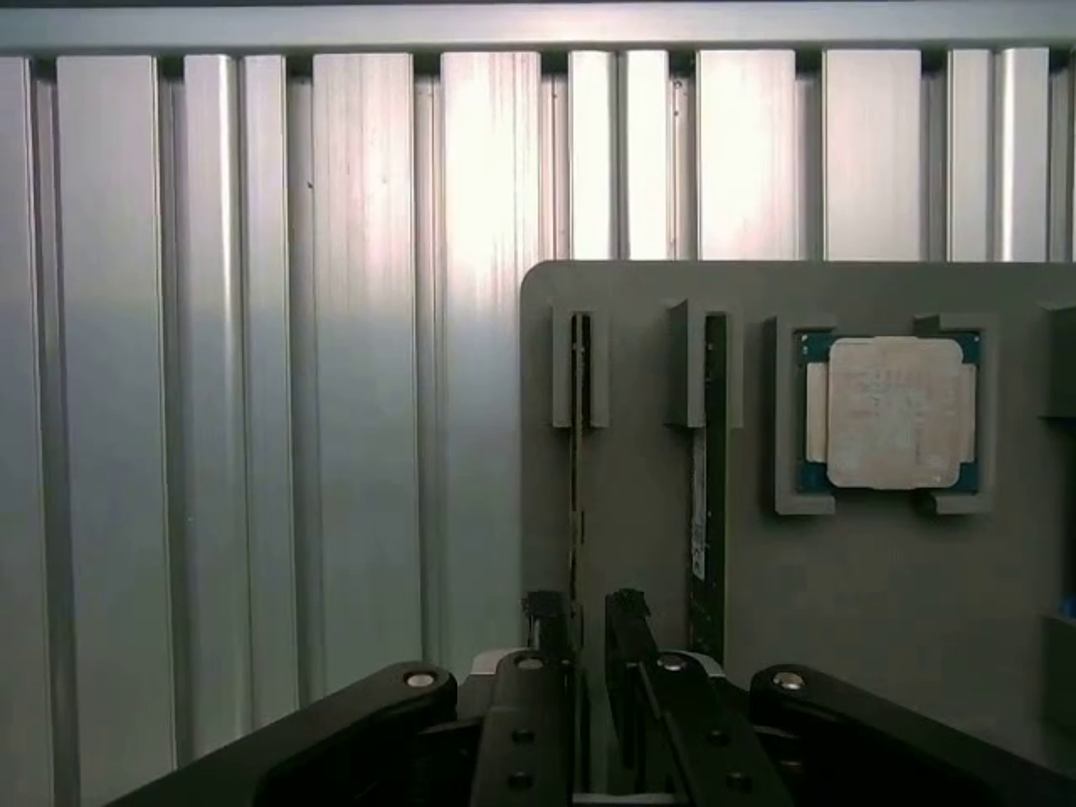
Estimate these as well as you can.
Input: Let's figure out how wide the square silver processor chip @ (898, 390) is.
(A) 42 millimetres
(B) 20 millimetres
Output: A
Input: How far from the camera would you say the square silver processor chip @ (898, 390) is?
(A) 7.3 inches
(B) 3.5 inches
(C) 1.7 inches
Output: A
